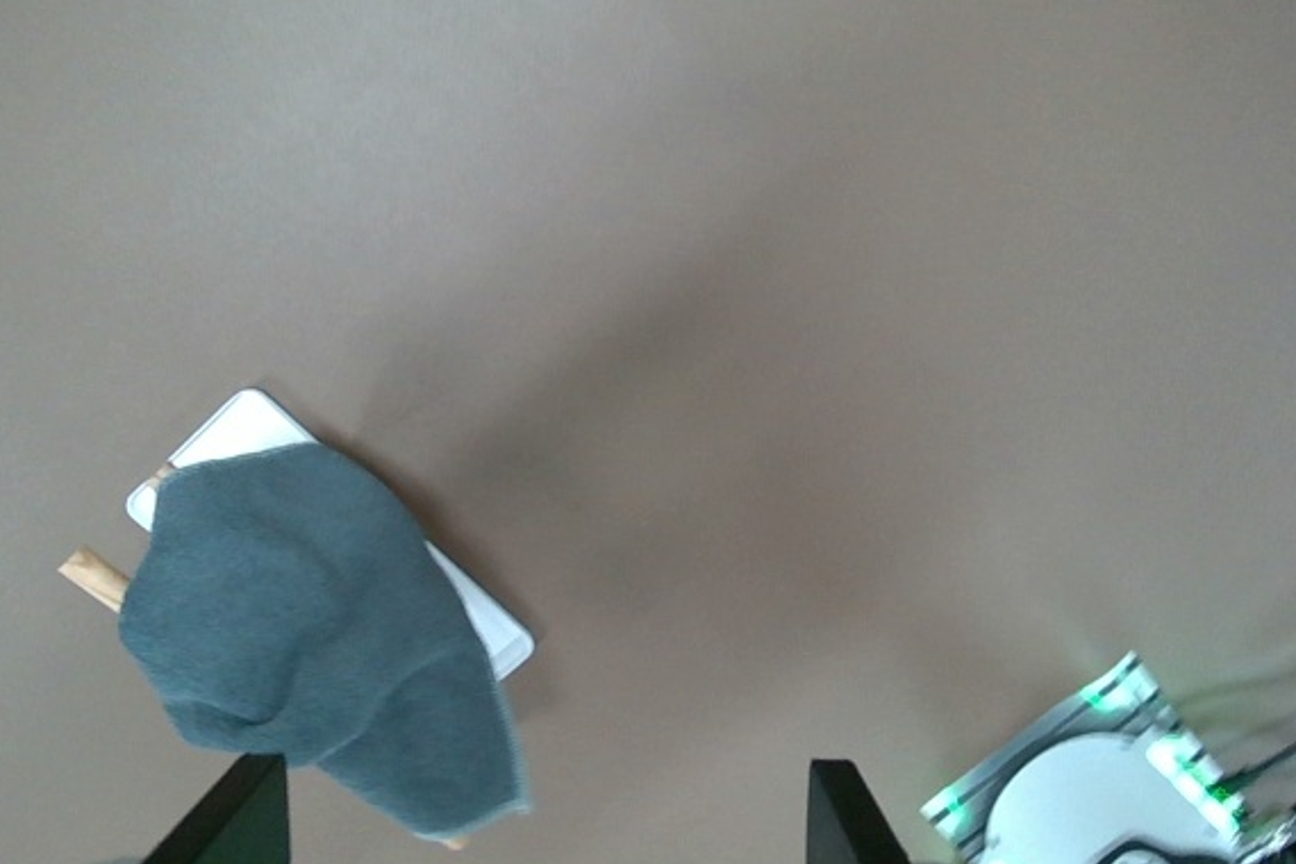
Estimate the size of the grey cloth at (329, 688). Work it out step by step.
Physical size ≈ 21.4 cm
Edges: (203, 464), (409, 828)
Apparent size = √((409 − 203)² + (828 − 464)²) = 418 px
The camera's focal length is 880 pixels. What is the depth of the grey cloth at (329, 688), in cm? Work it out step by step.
Depth = focal length × physical size / apparent size = 880 × 21.4 / 418 = 45.1 cm
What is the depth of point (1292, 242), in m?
0.56
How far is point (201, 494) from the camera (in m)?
0.41
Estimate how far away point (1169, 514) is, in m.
0.61
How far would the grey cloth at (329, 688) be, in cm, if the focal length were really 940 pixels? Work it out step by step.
Depth = focal length × physical size / apparent size = 940 × 21.4 / 418 = 48.1 cm
